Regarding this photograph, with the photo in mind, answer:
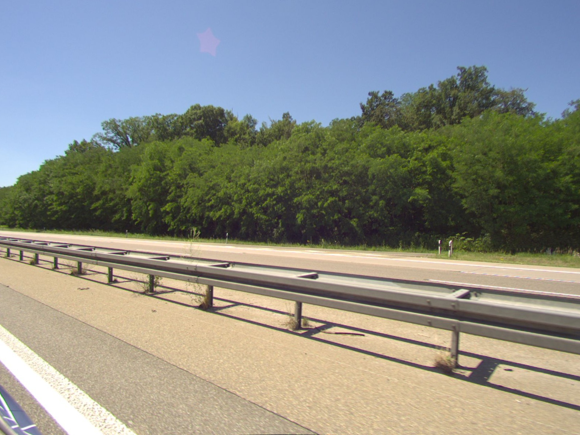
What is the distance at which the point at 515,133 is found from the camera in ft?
105

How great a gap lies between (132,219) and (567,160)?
177 ft

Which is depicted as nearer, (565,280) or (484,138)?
(565,280)

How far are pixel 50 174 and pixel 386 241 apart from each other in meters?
71.1

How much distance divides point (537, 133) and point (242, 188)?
31329 mm

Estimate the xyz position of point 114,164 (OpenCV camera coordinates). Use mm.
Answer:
(-30971, -9159, 63352)

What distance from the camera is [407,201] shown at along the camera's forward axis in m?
35.2

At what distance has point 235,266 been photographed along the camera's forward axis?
42.6 ft

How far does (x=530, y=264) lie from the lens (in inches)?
708

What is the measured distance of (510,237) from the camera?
34934 mm

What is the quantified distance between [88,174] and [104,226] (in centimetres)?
1018

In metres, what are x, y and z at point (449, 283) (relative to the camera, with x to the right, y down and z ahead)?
(4.38, 1.76, 9.99)

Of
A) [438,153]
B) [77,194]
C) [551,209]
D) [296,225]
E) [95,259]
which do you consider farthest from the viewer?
[77,194]

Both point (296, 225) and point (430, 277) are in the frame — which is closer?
point (430, 277)

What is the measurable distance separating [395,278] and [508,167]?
2949 centimetres

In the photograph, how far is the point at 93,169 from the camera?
65.5 metres

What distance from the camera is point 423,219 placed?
41.0 metres

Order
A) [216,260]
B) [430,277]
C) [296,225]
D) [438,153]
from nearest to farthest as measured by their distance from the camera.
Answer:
[430,277] < [216,260] < [438,153] < [296,225]

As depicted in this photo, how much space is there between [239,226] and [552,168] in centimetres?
3319

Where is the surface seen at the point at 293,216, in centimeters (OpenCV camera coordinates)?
(42, -5, 4092)

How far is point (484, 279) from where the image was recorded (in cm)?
1113

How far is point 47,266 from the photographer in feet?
40.6

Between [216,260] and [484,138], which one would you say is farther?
[484,138]
